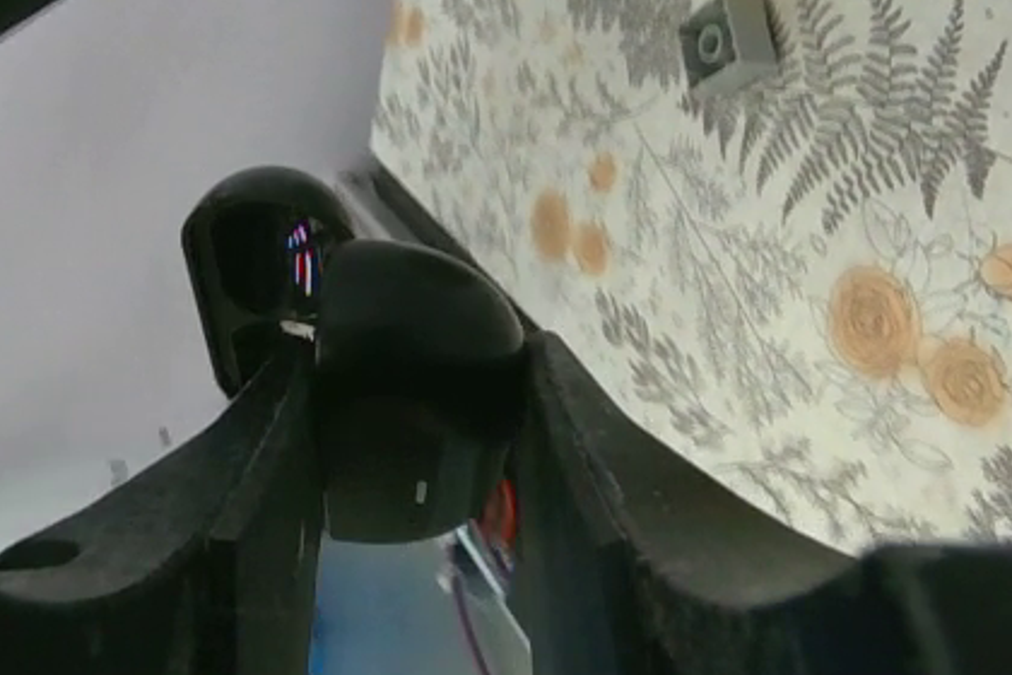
Do you know how wide the grey block located at column 728, row 39 is? [centimetres] Round it.
4
